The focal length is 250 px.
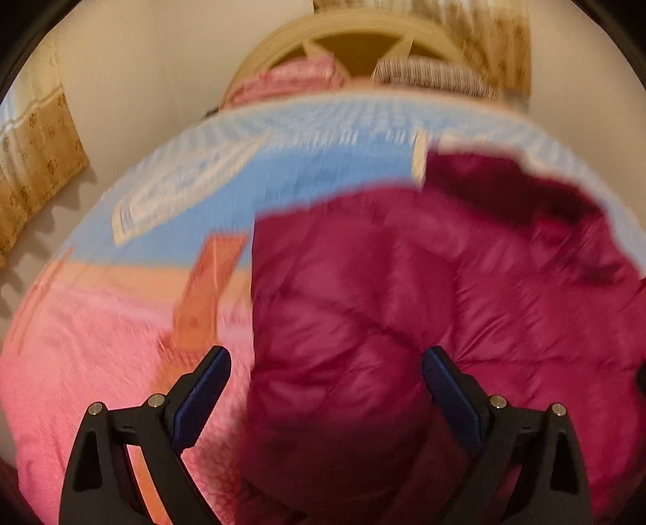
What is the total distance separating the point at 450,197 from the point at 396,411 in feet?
0.61

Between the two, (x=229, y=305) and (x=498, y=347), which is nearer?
(x=498, y=347)

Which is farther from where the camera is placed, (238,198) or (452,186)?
(238,198)

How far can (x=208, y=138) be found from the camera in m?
0.58

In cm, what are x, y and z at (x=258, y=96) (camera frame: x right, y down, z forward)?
(-32.0, -87.0, 92.3)

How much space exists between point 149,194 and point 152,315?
338 mm

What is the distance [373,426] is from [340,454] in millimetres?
19

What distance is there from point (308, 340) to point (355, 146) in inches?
13.93

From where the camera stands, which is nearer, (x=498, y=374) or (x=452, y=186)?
(x=498, y=374)

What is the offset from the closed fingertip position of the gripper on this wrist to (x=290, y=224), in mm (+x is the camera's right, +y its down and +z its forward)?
(-24, -73, 42)

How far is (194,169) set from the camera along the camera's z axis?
0.41 metres

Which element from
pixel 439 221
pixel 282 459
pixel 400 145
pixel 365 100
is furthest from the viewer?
pixel 365 100

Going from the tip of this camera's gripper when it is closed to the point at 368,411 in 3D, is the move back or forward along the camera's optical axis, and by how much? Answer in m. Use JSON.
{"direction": "back", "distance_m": 0.033}

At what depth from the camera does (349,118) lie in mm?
499

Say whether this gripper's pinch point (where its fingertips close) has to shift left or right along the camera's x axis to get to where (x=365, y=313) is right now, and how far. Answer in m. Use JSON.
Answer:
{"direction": "right", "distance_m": 0.021}

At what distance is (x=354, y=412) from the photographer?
98 mm

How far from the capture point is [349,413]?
9.8cm

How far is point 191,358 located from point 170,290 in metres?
0.08

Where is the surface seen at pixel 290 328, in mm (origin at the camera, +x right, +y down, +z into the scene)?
(-18, 25, 123)

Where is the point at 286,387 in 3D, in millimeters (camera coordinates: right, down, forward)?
(-19, 52, 109)

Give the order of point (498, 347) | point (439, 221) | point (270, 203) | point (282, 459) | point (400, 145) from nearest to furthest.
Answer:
point (282, 459), point (498, 347), point (439, 221), point (270, 203), point (400, 145)

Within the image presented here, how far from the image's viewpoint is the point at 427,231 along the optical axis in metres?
0.17

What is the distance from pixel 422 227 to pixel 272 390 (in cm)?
15.3

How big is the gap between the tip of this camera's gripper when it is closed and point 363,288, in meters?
0.04

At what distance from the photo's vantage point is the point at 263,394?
0.360ft

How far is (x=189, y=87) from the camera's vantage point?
4.190 feet

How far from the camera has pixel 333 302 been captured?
0.415ft
